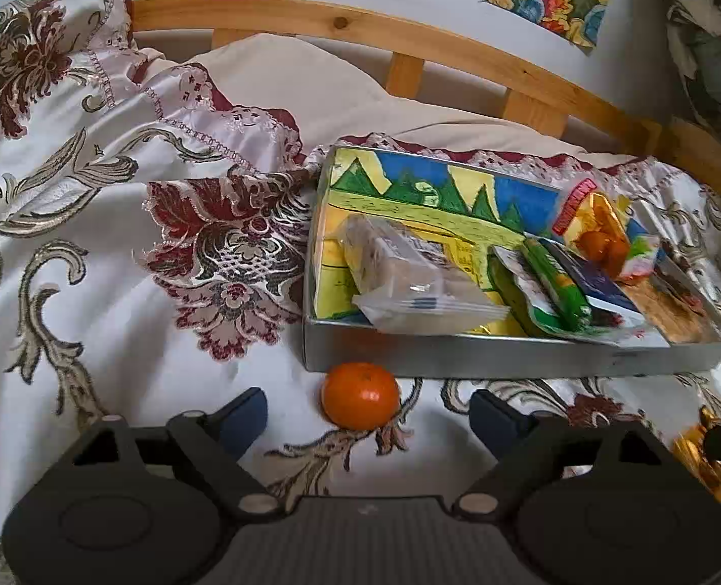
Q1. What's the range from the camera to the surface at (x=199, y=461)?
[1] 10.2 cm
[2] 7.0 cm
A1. 2

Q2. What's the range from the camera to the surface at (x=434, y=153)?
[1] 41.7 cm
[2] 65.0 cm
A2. 1

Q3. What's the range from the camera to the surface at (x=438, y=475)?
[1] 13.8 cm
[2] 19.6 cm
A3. 1

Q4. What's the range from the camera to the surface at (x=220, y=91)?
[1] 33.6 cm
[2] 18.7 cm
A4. 1

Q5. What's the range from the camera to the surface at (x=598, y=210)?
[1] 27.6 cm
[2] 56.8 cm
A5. 1

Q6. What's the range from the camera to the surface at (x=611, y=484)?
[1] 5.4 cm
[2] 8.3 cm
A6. 1

